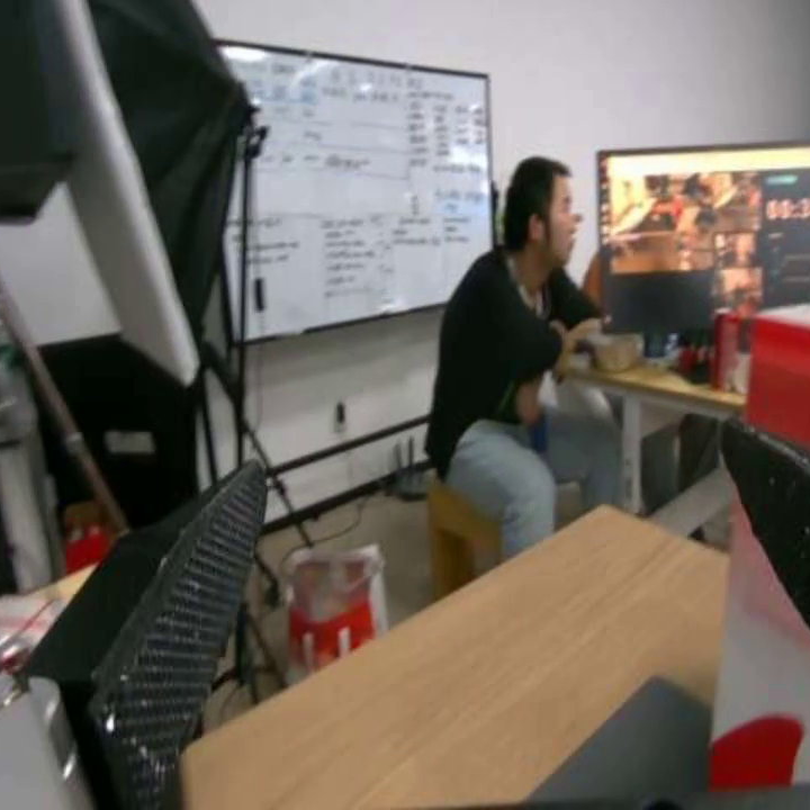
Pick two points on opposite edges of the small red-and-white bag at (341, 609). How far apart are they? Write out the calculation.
Real span ≈ 29.9 cm
Endpoints: (289, 613), (386, 606)
Apparent span = √((386 - 289)² + (613 - 606)²) = 97 px
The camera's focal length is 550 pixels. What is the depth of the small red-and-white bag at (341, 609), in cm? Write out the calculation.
Depth = focal length · real span / apparent span = 550 · 29.9 / 97 = 169.5 cm
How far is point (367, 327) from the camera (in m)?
2.819
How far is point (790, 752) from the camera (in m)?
0.356
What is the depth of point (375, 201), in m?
2.526
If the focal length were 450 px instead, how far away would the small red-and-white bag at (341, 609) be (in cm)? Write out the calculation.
Depth = focal length · real span / apparent span = 450 · 29.9 / 97 = 138.7 cm
